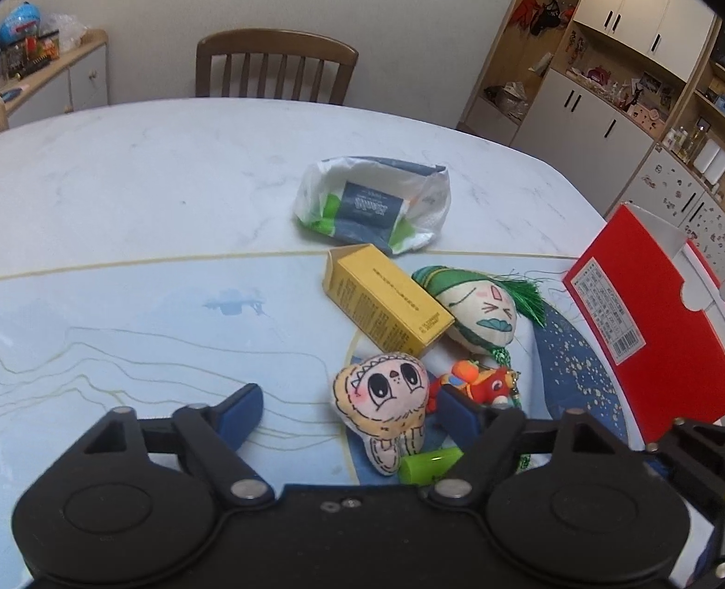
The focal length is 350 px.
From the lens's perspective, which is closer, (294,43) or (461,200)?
(461,200)

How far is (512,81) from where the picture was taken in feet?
7.568

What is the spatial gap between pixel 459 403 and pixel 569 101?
2.552 meters

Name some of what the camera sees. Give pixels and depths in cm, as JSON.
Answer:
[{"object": "doll", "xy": [386, 405], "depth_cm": 14.7}, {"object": "box", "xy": [639, 336], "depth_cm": 23.0}, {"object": "carton", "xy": [388, 301], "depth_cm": 18.6}, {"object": "packet", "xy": [372, 203], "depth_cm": 23.8}]

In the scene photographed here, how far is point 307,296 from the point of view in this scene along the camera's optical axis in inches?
8.44

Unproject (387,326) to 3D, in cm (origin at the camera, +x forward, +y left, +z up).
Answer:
(19.0, -1.4, -1.7)

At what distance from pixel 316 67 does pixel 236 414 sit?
1031 mm

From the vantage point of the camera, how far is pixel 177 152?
283mm

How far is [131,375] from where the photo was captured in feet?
0.486

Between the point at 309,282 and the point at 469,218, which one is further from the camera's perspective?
the point at 469,218

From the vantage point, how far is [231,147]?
30.8 centimetres

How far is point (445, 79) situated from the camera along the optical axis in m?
1.084

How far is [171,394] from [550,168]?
69.7cm

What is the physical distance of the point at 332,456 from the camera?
155 millimetres

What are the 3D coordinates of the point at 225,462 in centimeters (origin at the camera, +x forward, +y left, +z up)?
(6.6, 3.0, -3.7)

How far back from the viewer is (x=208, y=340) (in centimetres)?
17.6

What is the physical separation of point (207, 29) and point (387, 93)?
0.654m

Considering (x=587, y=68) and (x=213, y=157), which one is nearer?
(x=213, y=157)
